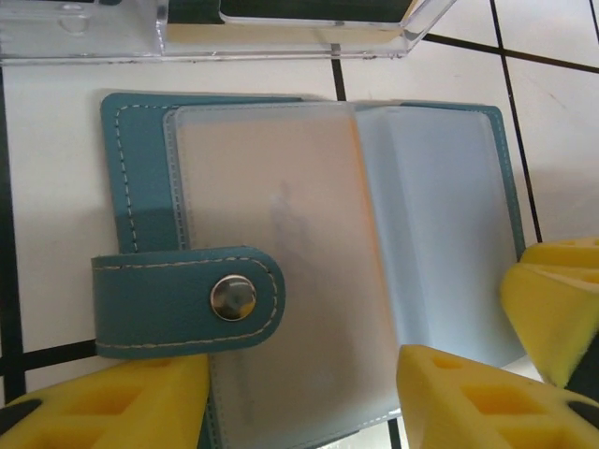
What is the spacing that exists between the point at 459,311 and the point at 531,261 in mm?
44

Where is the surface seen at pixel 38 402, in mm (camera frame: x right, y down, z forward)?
(-45, 31, 64)

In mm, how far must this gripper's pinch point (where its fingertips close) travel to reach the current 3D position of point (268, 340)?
11

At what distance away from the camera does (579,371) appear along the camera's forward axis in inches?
4.07

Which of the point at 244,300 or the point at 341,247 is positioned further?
the point at 341,247

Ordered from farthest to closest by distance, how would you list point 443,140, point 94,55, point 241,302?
point 443,140 → point 94,55 → point 241,302

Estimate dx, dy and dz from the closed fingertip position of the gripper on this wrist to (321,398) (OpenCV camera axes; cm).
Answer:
(0.5, 1.4, 1.0)

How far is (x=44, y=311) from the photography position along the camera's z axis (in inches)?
3.35

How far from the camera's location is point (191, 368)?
0.082 metres

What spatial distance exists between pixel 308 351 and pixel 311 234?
0.107 feet

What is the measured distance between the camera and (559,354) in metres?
0.107

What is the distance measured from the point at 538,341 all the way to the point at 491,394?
0.188ft

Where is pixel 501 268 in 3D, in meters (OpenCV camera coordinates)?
(0.078, 0.016, 0.140)

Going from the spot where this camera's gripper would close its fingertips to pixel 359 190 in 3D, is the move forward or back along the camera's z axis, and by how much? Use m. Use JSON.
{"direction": "forward", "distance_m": 0.022}

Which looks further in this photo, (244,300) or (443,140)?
(443,140)

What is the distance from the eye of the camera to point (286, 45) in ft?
0.408

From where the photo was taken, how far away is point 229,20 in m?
0.103

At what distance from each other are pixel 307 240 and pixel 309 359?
0.033 meters

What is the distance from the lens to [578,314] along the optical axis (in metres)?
0.102

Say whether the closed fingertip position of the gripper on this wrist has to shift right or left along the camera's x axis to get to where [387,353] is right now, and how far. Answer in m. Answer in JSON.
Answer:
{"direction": "right", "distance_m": 0.026}

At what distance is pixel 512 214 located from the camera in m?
0.148

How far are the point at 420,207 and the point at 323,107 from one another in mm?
47

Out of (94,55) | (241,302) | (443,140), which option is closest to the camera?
(241,302)

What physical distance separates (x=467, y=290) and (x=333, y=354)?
0.189ft

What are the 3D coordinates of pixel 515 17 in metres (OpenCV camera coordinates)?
(0.112, -0.108, 0.188)

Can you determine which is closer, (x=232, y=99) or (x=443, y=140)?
(x=232, y=99)

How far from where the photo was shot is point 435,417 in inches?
2.78
